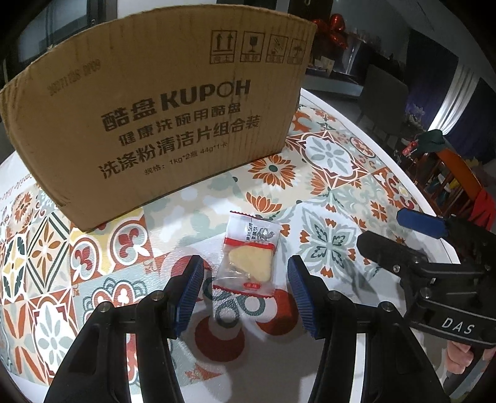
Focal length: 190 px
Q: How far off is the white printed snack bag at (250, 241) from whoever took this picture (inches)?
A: 6
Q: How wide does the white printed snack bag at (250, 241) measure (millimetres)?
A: 37
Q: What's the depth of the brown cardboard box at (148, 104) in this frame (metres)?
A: 0.09
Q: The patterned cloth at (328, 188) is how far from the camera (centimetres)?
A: 19
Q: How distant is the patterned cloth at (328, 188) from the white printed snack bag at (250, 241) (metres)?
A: 0.11
